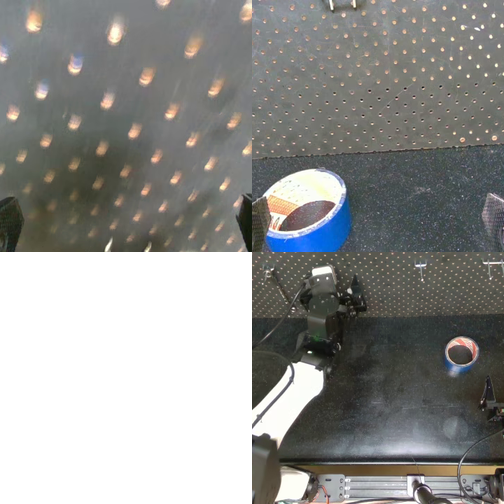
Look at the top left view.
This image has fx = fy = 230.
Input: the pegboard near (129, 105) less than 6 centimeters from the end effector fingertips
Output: yep
